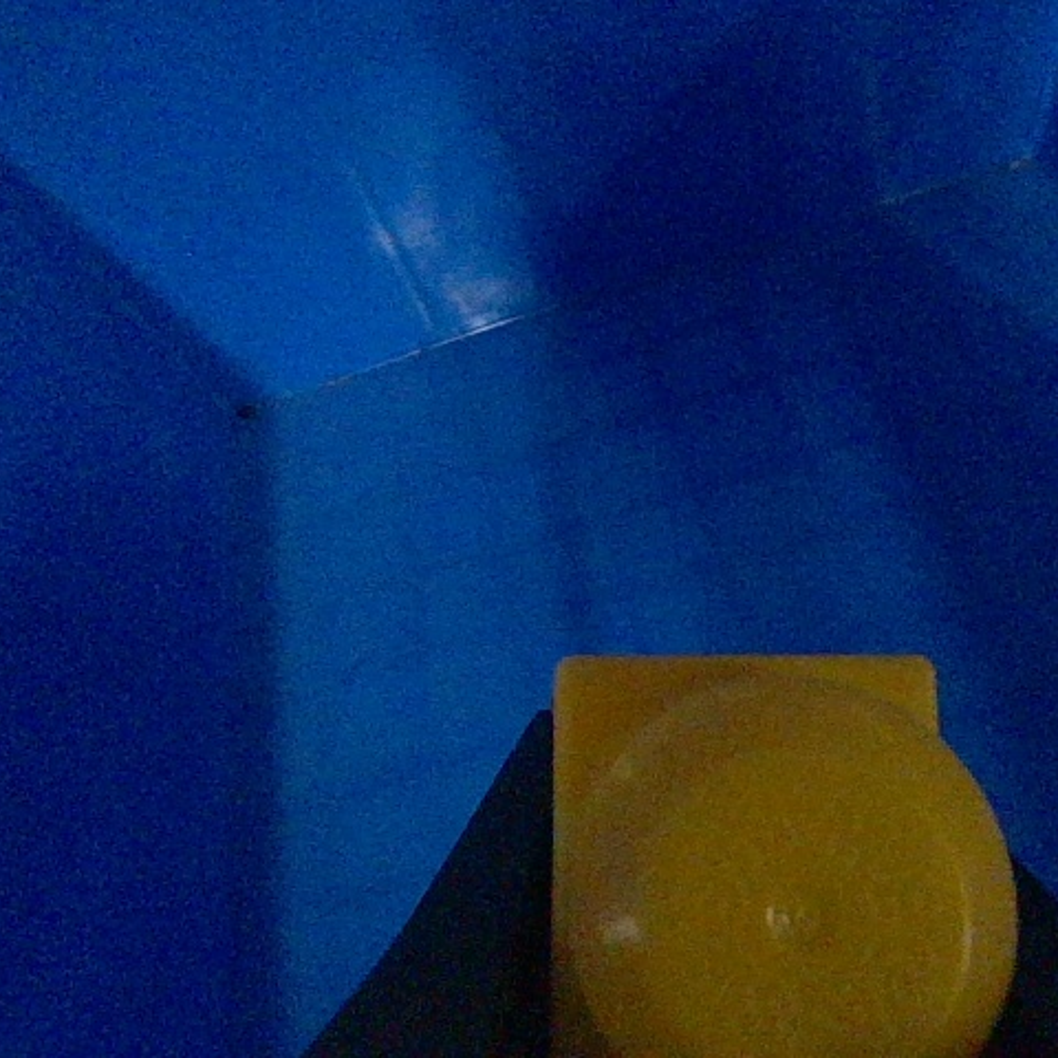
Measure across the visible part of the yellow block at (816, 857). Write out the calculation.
Physical size ≈ 3.2 cm
Edge pixels: (556, 857), (1006, 857)
Apparent size = 1006 − 556 = 450 px
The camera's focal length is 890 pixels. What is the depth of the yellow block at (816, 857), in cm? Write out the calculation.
Depth = focal length × physical size / apparent size = 890 × 3.2 / 450 = 6.3 cm
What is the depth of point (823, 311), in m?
0.31
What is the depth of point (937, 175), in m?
0.32
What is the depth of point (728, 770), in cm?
6.5
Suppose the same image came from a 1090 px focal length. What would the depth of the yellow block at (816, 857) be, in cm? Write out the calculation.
Depth = focal length × physical size / apparent size = 1090 × 3.2 / 450 = 7.8 cm
